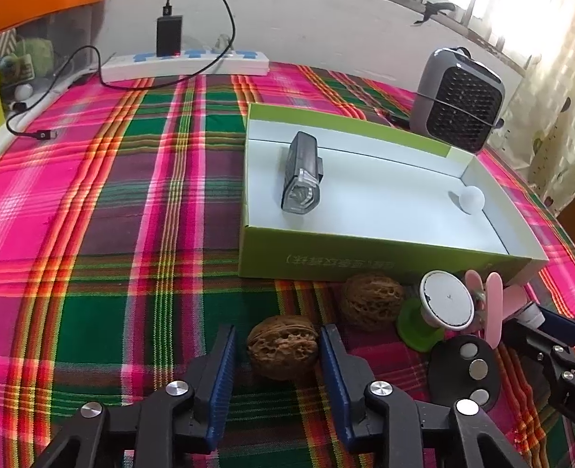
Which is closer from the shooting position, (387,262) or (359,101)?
(387,262)

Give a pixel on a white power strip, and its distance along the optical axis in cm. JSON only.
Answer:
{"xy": [184, 64], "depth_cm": 35.1}

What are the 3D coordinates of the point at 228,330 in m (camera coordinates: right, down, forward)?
(-0.023, 0.038, 0.108)

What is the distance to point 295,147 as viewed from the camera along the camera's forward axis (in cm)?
19.1

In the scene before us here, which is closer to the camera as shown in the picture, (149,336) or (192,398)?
(192,398)

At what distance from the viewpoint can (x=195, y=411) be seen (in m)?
0.067

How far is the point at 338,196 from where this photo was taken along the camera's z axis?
20.8 cm

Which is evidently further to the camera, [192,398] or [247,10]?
[247,10]

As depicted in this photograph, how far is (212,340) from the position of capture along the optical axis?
12.1 cm

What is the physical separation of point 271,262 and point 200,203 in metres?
0.070

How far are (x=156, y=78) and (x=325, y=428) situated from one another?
1.442 ft

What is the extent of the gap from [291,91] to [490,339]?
1.190ft

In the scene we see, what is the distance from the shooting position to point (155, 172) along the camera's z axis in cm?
19.5

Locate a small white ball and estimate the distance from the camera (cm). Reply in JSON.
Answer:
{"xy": [472, 197], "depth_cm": 22.8}

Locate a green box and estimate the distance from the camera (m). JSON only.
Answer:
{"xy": [373, 263], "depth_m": 0.145}

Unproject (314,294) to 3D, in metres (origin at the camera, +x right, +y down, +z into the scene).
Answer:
(0.014, 0.031, 0.148)

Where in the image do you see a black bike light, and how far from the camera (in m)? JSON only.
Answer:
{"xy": [302, 171], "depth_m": 0.171}

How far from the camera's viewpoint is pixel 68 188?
168 mm

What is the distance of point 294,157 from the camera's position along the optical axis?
182mm

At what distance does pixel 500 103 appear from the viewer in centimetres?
27.1

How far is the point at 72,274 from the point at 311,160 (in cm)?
15.9

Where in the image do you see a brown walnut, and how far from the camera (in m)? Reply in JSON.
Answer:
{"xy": [283, 346], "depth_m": 0.105}
